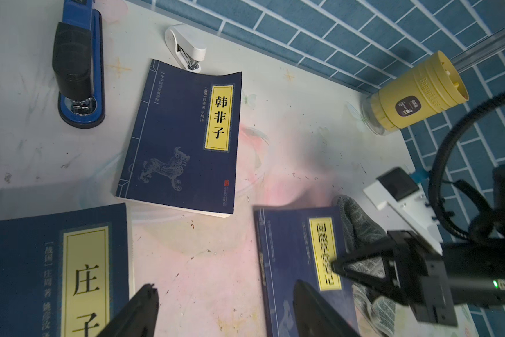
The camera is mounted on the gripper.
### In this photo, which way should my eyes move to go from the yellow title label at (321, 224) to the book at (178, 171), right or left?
left

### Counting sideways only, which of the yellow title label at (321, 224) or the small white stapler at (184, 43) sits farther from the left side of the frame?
the yellow title label

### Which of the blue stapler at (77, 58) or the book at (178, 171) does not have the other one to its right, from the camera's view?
the book

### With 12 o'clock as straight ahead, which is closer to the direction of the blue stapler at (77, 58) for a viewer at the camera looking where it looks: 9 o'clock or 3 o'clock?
9 o'clock

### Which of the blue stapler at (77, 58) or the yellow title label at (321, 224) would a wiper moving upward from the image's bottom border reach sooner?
the yellow title label

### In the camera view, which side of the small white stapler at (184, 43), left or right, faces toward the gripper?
right

